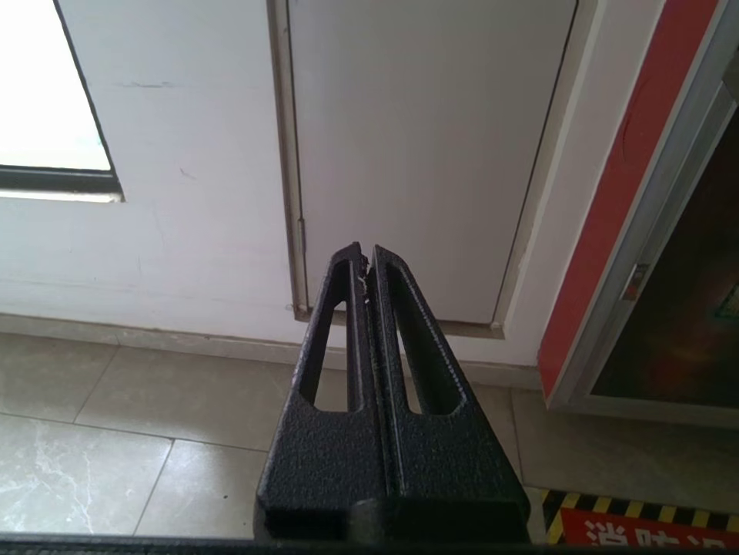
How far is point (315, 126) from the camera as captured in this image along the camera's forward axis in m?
1.06

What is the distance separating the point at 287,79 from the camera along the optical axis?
39.54 inches

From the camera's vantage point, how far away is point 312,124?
1057 millimetres

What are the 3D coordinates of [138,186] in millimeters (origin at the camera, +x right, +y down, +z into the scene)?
(-546, -216, 1139)

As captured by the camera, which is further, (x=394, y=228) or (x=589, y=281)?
(x=394, y=228)

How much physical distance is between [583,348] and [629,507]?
43.0 cm

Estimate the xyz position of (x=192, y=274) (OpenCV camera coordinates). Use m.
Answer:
(-0.474, -0.008, 1.303)

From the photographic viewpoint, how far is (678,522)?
1197mm

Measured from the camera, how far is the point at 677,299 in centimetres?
99.7

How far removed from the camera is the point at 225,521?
1137mm

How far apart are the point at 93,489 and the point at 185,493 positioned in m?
0.23

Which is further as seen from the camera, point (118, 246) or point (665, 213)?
point (118, 246)

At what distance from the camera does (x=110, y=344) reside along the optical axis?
1.49 metres

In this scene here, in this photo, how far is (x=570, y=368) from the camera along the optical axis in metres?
1.14

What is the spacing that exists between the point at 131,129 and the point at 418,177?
2.087 feet

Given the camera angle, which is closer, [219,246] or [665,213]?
[665,213]

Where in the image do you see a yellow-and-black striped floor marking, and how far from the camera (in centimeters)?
[666, 517], 120.1 centimeters

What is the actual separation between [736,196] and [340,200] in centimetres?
72.3
